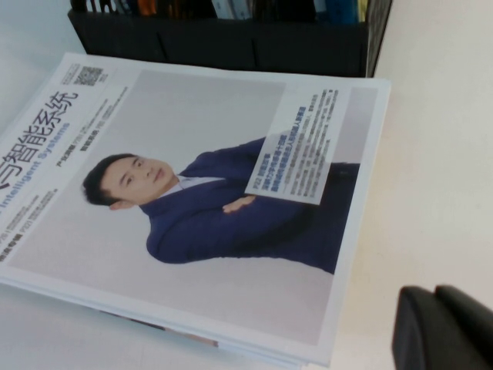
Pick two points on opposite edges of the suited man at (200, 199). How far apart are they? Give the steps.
Real span: about 18.3 cm
Opposite edges: (86, 193), (348, 208)
Span in pixels = sqrt((348 - 86)^2 + (208 - 193)^2) = 262 px
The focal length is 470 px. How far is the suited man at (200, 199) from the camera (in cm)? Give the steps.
Depth = focal length * real span / span in pixels = 470 * 18.3 / 262 = 32.8 cm
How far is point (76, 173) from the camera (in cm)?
35.1
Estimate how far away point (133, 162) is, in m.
0.348
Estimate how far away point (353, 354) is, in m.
0.287
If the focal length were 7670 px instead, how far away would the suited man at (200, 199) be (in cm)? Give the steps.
Depth = focal length * real span / span in pixels = 7670 * 18.3 / 262 = 535.7 cm
